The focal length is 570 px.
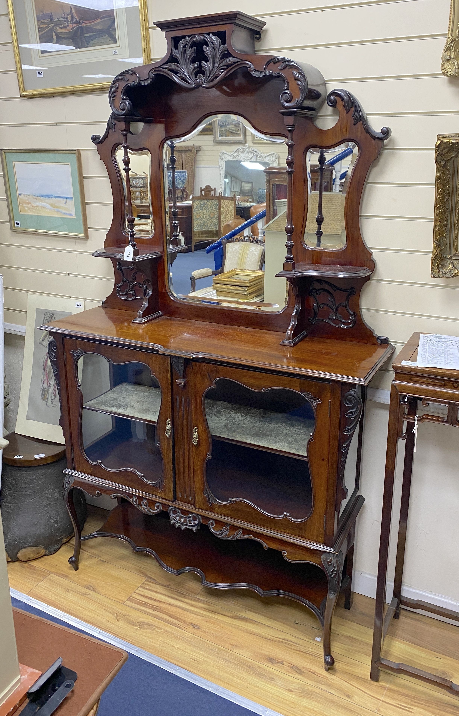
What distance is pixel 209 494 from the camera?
2.11 m

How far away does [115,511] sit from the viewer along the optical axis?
8.88 ft

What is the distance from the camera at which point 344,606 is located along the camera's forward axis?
238 cm

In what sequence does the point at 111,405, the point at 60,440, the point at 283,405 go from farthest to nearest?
the point at 60,440
the point at 111,405
the point at 283,405

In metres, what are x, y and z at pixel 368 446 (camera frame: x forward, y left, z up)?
(2.26, -0.55, -0.35)

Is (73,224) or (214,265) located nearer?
(214,265)

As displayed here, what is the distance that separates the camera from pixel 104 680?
1260 mm

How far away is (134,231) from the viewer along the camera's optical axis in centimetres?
237

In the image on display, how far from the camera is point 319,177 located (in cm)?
199

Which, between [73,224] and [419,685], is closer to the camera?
[419,685]

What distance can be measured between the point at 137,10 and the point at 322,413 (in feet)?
5.55

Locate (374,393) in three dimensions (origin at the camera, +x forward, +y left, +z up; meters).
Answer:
(2.16, -0.55, -0.14)

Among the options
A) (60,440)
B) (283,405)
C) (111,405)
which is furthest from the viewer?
(60,440)

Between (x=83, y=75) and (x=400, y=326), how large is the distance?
1.67 metres

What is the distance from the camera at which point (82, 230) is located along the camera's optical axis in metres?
2.62

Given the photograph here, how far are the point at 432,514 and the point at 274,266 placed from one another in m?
1.14

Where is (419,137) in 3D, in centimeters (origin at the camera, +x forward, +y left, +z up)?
(185, -62, 72)

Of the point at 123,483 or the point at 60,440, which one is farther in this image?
the point at 60,440

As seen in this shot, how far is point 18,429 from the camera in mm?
2914

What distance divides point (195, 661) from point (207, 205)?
1.70 m

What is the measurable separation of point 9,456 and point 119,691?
1.16m

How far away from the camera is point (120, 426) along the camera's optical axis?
2303mm

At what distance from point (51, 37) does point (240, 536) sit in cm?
221
